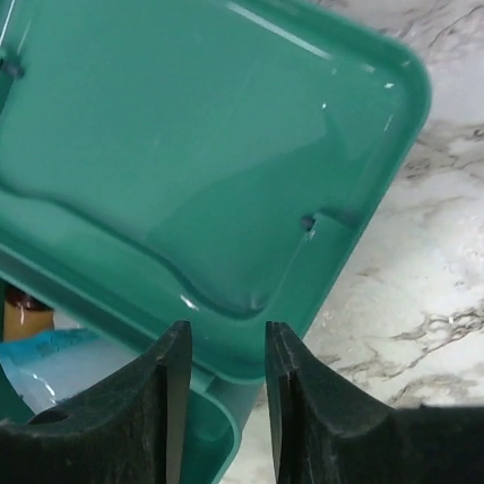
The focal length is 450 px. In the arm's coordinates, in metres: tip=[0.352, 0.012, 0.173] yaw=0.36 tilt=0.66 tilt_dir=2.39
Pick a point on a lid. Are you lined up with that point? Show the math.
Lid: at (169, 147)
Where the gripper would land if lowered vertically: (279, 270)
Offset right in the image ≈ -0.058 m
Offset up in the image ≈ 0.056 m
Image right, in the arm's axes = (cos(yaw), sin(yaw)) = (cos(0.36), sin(0.36)) = (0.936, 0.352)
Image up, in the arm's axes = (-sin(yaw), cos(yaw)) = (-0.352, 0.936)
Move = offset right × image right + offset up × image up = -0.058 × (0.936, 0.352) + 0.056 × (-0.352, 0.936) = (-0.074, 0.032) m
New position = tip + move = (0.352, 0.012) + (-0.074, 0.032) = (0.278, 0.044) m
Length of the move = √((-0.074)² + 0.032²) = 0.081 m
Lined up (within 0.02 m)? 0.081 ≥ 0.02, so no
